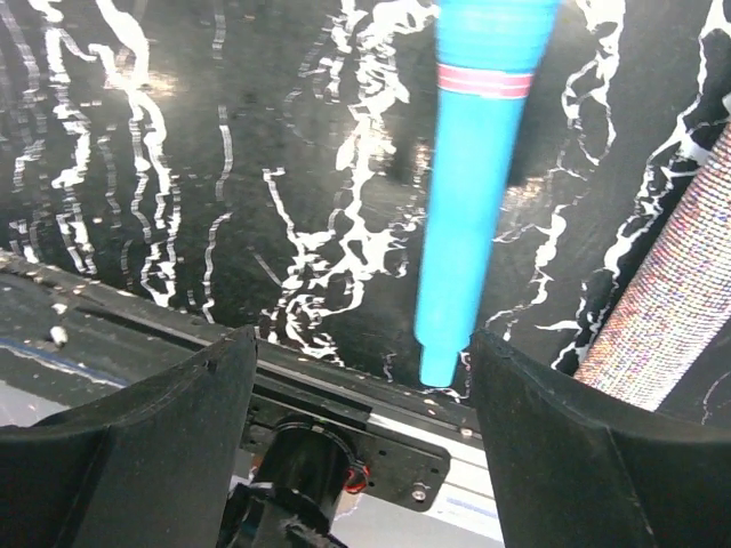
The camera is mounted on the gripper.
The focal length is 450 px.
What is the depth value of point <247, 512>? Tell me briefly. About 9.4 in.
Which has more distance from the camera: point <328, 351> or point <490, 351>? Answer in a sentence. I'd go with point <328, 351>.
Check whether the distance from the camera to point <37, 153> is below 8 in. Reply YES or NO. NO.
